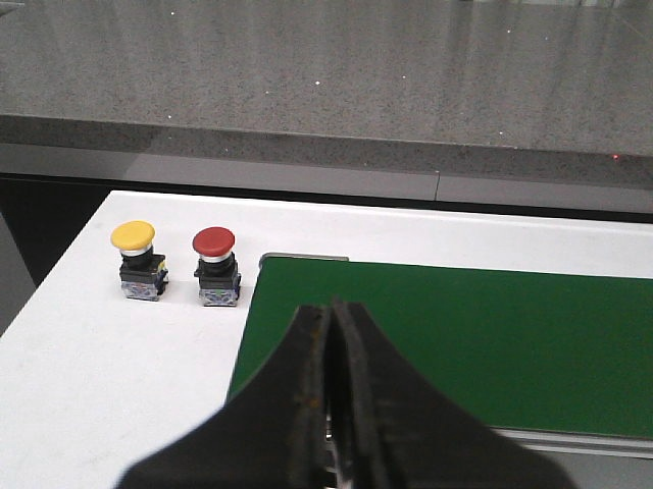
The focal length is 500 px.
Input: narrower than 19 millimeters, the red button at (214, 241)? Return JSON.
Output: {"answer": false}
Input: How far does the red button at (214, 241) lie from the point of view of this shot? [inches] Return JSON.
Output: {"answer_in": 18.1}
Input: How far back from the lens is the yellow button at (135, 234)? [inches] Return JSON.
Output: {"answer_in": 18.3}
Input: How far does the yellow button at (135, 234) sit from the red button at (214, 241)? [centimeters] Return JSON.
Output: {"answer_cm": 7.4}
